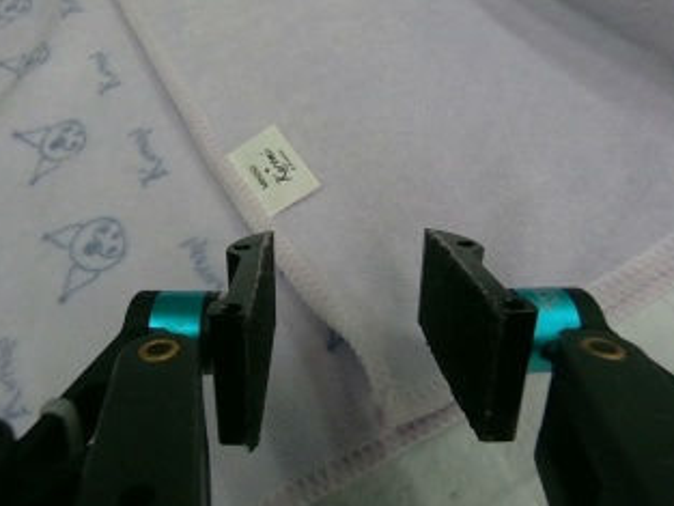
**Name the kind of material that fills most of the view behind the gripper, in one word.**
Fabric

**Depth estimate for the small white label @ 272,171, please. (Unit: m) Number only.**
0.165

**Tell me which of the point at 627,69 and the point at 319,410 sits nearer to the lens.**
point at 319,410

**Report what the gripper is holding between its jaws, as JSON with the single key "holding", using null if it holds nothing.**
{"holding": null}

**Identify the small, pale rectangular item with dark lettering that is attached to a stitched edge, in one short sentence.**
It is a sewn-in tag.

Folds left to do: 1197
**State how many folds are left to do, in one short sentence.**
There are 1197 folds left to do.

